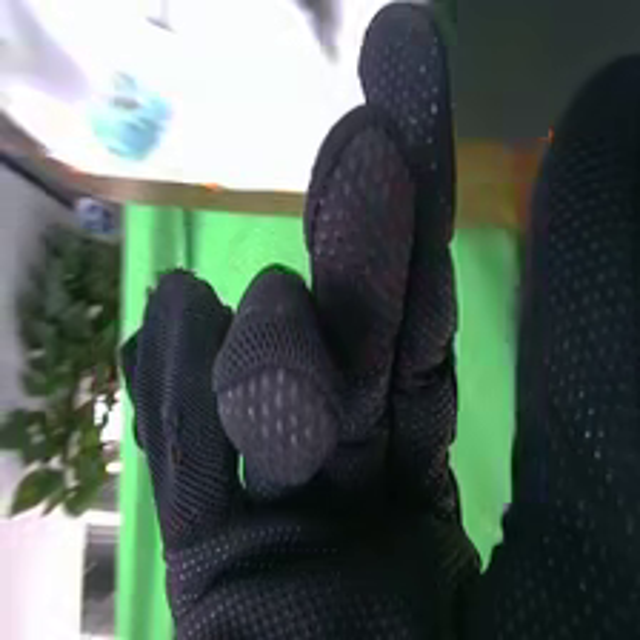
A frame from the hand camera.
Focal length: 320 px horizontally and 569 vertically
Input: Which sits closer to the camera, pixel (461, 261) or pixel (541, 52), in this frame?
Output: pixel (541, 52)
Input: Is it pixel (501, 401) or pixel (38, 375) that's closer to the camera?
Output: pixel (501, 401)
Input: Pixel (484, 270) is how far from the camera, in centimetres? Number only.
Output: 114.6
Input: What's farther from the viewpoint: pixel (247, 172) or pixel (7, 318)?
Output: pixel (7, 318)
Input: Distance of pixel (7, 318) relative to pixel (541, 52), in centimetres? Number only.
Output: 319.5
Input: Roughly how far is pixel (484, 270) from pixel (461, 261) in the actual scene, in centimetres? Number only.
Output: 8.4
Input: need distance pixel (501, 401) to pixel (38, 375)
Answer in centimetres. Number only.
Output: 302.2
